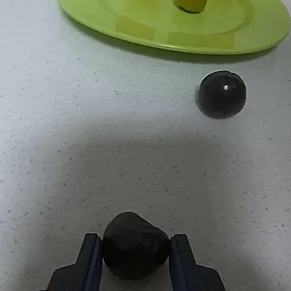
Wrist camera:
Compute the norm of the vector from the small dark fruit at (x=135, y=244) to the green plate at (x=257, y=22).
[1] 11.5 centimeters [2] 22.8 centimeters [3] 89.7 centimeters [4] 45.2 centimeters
2
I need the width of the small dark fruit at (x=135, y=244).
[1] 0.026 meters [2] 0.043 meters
1
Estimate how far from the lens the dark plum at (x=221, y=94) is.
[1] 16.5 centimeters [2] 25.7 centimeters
1
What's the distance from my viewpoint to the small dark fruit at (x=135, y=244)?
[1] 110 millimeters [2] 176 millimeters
1
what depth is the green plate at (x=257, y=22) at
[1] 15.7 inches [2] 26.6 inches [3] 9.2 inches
3
